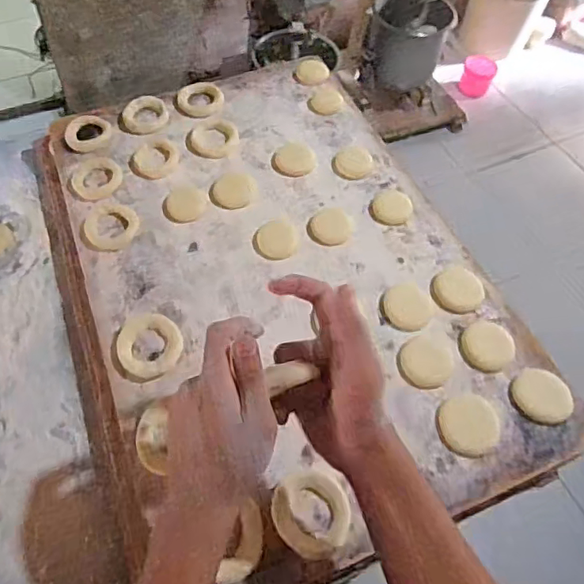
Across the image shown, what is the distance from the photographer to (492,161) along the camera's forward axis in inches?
84.06

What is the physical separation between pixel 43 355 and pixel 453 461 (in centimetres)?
42.2

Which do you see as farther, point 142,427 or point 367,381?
point 142,427

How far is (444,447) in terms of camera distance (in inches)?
21.86

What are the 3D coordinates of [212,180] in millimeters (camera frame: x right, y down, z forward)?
(-102, -144, 676)

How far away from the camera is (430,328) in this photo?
608 millimetres

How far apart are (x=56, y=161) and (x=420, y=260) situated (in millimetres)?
478

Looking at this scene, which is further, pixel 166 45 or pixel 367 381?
pixel 166 45

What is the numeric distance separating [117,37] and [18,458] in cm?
161.4

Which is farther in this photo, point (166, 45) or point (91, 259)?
point (166, 45)

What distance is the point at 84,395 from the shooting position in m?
0.578

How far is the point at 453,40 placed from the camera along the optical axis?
7.272 ft

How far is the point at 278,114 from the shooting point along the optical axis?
743mm

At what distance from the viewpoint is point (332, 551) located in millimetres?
502

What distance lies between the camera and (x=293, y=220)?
662 millimetres

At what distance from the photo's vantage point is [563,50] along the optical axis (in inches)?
91.69

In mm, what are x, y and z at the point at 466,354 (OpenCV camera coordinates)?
(173, 57, 601)

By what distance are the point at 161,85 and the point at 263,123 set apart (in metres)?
1.360

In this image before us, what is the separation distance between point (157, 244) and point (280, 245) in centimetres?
14.4

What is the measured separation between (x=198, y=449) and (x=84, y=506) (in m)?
0.199

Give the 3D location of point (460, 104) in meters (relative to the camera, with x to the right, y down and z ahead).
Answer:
(0.621, -0.707, 2.024)

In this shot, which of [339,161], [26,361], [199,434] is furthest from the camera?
[339,161]

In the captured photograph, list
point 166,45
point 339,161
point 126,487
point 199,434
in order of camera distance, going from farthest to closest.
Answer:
1. point 166,45
2. point 339,161
3. point 126,487
4. point 199,434
